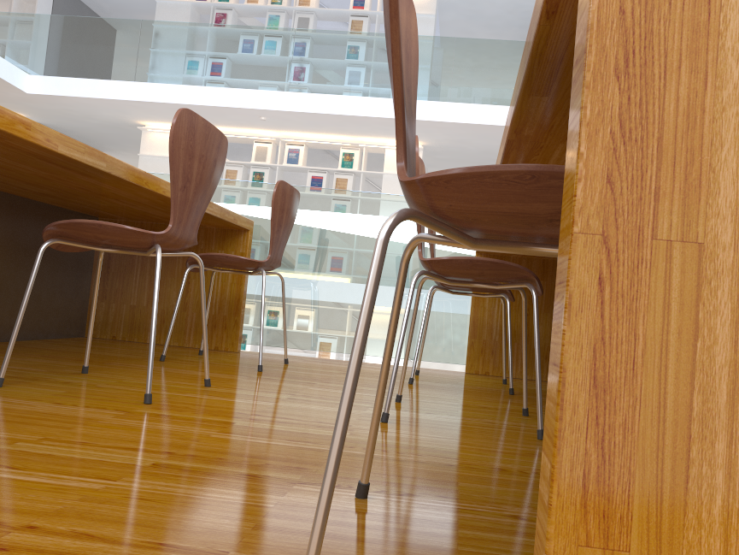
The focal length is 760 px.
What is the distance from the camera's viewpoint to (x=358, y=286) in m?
3.56

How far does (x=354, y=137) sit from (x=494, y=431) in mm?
7923

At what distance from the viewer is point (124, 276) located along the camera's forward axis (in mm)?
3518

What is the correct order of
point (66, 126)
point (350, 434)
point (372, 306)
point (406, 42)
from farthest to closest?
point (66, 126) → point (350, 434) → point (406, 42) → point (372, 306)

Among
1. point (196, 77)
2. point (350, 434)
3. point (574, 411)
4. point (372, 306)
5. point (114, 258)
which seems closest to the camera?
point (574, 411)

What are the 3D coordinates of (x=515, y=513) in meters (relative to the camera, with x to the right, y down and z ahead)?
(0.20, 0.33, 1.05)

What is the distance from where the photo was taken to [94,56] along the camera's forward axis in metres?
8.83

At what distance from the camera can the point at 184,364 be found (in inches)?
106

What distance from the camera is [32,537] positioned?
2.57 feet

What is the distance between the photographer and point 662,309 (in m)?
0.37

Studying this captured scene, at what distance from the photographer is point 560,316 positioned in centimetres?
39

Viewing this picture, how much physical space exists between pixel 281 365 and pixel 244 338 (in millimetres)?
624

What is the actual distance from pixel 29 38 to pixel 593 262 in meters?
9.91

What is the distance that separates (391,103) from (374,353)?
5258 mm

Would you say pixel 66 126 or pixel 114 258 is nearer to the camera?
pixel 114 258

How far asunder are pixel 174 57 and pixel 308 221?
5.94 meters

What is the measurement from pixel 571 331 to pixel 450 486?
0.86 meters

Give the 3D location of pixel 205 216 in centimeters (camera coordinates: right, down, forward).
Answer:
(-65, -24, 302)

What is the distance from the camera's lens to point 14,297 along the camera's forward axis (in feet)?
9.67

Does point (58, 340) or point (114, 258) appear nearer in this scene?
point (58, 340)

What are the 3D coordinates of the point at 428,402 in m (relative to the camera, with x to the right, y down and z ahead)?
(0.17, 0.37, 2.24)

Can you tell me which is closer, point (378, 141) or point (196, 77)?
point (196, 77)

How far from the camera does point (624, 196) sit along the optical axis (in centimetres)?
37
